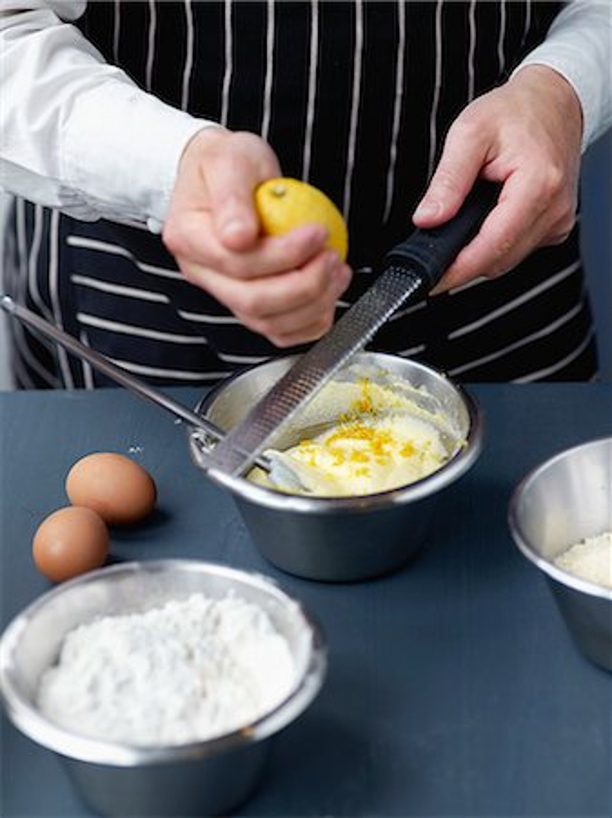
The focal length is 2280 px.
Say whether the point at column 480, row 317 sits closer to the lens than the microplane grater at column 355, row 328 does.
No.
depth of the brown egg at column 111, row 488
The depth is 151.4 cm.
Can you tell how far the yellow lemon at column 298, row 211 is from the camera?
It's roughly 139.7 cm from the lens.
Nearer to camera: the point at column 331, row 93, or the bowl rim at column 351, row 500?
The bowl rim at column 351, row 500 is the nearer one.
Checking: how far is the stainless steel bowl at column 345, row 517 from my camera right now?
The depth is 141.1 cm.
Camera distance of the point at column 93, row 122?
Roughly 155.2 cm.
